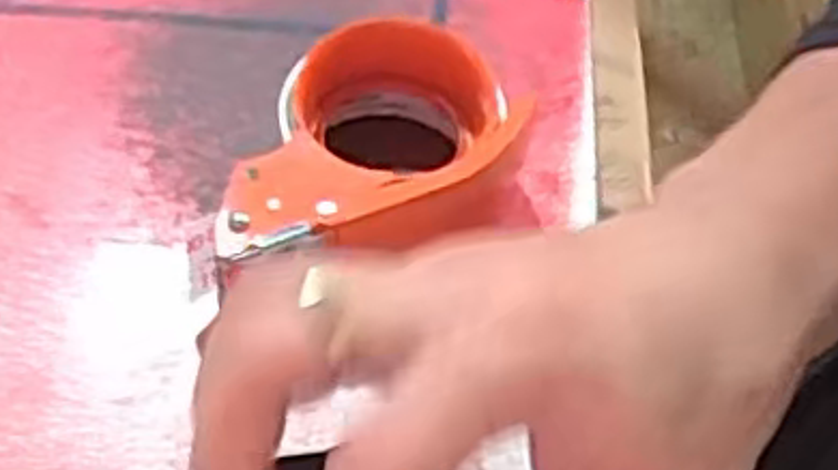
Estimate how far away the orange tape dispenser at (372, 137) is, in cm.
51.2
